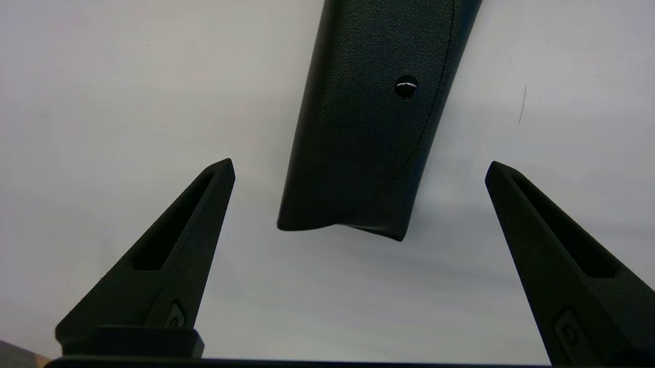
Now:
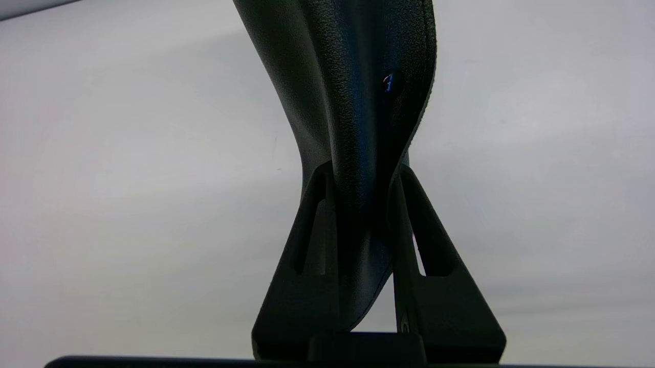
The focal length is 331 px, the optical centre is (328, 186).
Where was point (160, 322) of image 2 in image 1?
out of view
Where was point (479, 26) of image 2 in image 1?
out of view
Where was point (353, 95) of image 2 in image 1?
moved
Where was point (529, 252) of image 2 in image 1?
out of view
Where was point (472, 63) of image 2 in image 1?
out of view
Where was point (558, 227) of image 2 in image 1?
out of view
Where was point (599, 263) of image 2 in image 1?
out of view
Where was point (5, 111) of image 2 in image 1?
out of view
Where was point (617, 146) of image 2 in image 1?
out of view
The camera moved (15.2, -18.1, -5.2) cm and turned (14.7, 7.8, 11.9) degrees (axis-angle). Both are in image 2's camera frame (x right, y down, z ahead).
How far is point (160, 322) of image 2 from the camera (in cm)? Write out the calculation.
Same point in image 1: out of view, so can't triangulate
Depth by eye ≈ 25.5 cm
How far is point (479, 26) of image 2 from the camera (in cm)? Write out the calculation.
Same point in image 1: out of view, so can't triangulate
Depth by eye ≈ 22.2 cm
